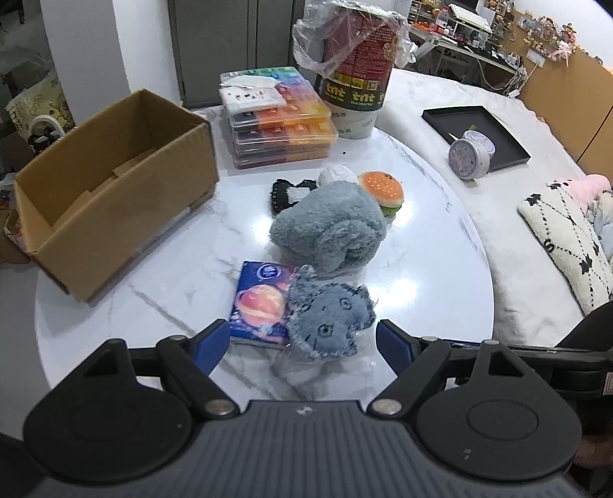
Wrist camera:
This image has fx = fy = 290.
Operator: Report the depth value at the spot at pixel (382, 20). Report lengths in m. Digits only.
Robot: 0.24
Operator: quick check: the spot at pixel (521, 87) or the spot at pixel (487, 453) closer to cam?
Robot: spot at pixel (487, 453)
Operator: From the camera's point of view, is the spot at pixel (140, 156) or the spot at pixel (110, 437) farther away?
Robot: spot at pixel (140, 156)
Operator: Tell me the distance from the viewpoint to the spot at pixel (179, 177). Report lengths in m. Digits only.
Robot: 0.24
